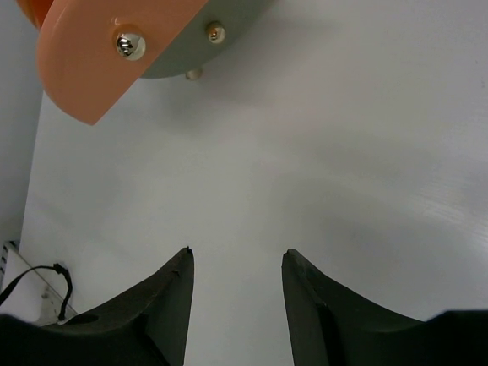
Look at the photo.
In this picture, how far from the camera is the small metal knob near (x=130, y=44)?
~22.5 cm
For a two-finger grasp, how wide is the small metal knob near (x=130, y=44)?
~1.9 cm
